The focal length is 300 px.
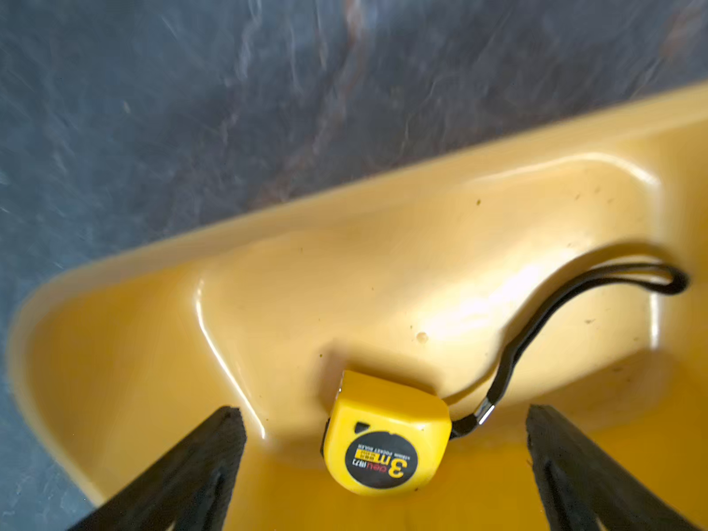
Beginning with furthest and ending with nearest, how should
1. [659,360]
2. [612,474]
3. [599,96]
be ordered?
1. [659,360]
2. [599,96]
3. [612,474]

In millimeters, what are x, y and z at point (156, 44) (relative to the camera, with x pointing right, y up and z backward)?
(-74, 78, -117)

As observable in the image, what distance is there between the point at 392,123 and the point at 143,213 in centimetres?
11.9

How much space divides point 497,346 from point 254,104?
0.496 feet

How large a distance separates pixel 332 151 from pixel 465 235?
0.216 feet

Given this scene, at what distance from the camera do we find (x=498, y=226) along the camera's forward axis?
123mm

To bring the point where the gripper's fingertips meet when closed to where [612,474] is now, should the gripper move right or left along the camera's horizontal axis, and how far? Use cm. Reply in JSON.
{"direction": "right", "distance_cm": 4.5}

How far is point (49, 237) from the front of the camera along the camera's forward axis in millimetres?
155

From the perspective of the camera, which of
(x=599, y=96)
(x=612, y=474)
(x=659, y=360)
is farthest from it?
(x=659, y=360)

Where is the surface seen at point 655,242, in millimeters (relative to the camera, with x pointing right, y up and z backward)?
(130, 9, -118)

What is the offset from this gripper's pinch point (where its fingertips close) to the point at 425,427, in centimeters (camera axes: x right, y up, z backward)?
(2.6, -2.3, -4.3)

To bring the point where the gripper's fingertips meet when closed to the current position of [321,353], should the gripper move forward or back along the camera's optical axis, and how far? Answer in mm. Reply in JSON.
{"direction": "forward", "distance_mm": 63}

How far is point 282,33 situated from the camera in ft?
0.359

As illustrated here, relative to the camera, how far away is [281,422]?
0.598 ft

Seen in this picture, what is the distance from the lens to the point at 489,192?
119 millimetres

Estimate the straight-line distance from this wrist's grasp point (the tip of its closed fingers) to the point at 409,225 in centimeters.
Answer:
7.5

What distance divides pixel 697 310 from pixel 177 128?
0.235 m

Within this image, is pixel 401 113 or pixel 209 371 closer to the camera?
pixel 401 113

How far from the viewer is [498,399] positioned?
0.497 feet

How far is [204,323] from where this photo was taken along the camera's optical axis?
15.9 cm

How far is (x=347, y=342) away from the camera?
15.4 cm

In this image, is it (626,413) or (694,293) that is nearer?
(694,293)

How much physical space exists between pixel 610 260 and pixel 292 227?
142mm

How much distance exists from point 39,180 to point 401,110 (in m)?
0.164

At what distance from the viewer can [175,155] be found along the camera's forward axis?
0.132m

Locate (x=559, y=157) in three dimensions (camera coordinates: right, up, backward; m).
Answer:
(0.082, 0.040, -0.111)

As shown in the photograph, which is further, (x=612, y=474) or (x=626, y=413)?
(x=626, y=413)
